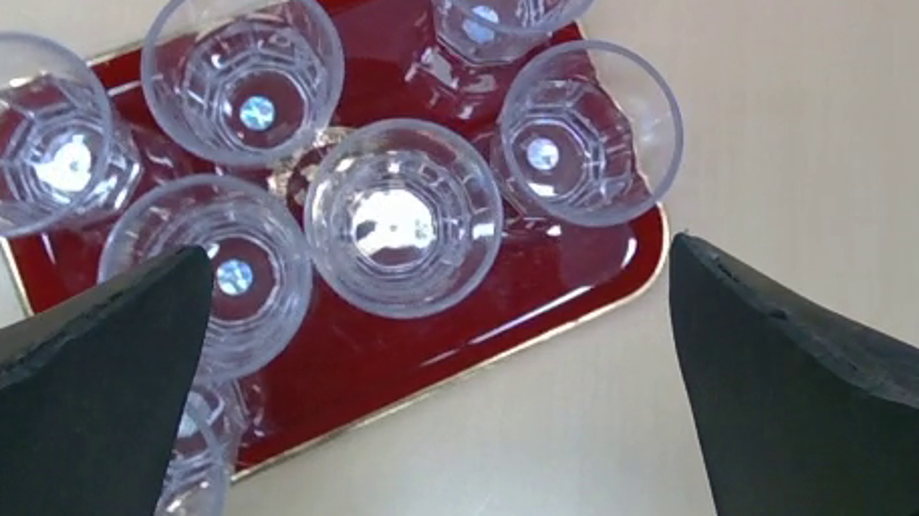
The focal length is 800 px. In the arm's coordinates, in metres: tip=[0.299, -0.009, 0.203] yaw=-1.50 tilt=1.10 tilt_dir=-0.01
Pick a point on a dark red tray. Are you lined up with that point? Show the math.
Dark red tray: at (420, 359)
Going straight down, the gripper lands at: (397, 293)
Gap right in the picture ≈ 0.012 m
Gap up in the picture ≈ -0.023 m
Picture right, in the arm's axes = (cos(yaw), sin(yaw)) = (cos(-1.50), sin(-1.50)) = (0.071, -0.997)
Picture up, in the arm's axes = (-sin(yaw), cos(yaw)) = (0.997, 0.071)
Move = gap right × picture right + gap up × picture up = 0.012 × (0.071, -0.997) + (-0.023) × (0.997, 0.071) = (-0.022, -0.014) m
Goal = tip + move = (0.299, -0.009) + (-0.022, -0.014) = (0.277, -0.023) m
Length of the move = √((-0.022)² + (-0.014)²) = 0.026 m
Lined up (within 0.02 m)? 0.026 ≥ 0.02, so no
